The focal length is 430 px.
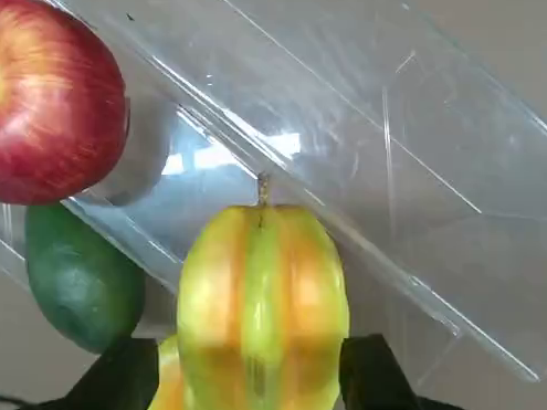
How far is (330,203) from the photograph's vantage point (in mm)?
303

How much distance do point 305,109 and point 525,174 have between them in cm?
16.3

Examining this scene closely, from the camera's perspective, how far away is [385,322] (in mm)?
306

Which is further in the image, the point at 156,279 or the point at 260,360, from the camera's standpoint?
the point at 156,279

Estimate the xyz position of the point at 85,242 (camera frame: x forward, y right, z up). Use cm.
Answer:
(23.0, -10.1, -2.0)

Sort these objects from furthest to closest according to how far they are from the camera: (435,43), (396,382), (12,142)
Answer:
1. (435,43)
2. (12,142)
3. (396,382)

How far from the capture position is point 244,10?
297mm

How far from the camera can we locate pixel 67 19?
0.16 metres

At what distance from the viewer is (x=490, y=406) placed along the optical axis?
1.011 feet

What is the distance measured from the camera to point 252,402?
159 mm

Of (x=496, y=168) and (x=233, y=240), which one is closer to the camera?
(x=233, y=240)

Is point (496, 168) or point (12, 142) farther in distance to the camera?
point (496, 168)

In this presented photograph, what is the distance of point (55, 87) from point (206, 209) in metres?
0.17

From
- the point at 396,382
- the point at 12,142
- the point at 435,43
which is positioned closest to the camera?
the point at 396,382

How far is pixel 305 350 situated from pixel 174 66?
222mm

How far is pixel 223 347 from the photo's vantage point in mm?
159

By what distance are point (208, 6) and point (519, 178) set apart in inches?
9.87

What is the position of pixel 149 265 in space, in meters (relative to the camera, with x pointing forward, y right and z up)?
(0.308, -0.089, -0.044)

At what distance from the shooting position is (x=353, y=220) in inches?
11.93

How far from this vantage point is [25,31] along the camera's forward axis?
14.5 cm

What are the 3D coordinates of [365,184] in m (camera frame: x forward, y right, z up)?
(0.302, 0.065, 0.015)

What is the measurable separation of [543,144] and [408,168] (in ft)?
0.32

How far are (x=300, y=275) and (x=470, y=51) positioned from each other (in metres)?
0.23
